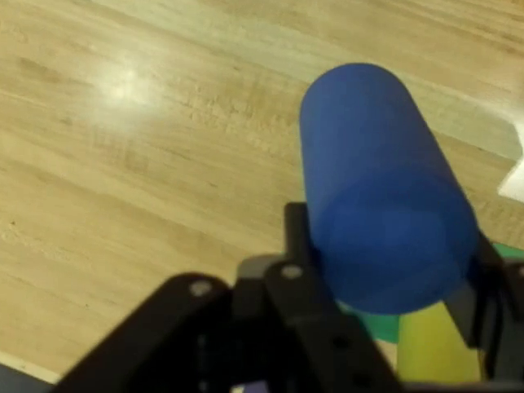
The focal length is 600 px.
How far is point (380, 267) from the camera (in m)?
0.143
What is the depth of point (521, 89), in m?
0.322
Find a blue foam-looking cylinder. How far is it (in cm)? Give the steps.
Pixel: (393, 221)
Edges: (311, 224), (442, 155)
Size in the image = √((442 - 311)² + (224 - 155)²) = 148 px
Real size ≈ 3.8 cm
Distance from the camera = focal length × real size / size in the image = 600 × 3.8 / 148 = 15.4 cm
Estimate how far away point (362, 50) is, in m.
0.330
